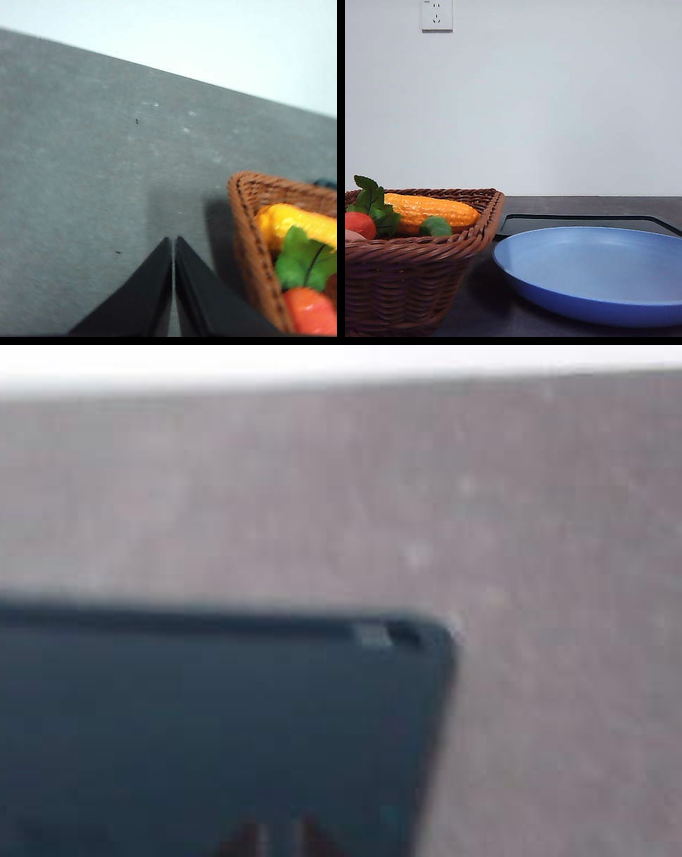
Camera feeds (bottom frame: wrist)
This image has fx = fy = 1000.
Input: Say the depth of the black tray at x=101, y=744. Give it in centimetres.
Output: 36.3
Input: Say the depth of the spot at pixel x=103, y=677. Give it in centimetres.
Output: 40.1
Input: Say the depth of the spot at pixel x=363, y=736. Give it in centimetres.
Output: 35.9
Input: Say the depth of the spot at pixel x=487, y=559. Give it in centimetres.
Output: 48.0
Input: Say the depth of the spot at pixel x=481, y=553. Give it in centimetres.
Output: 48.5
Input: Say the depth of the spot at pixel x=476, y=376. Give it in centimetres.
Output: 72.5
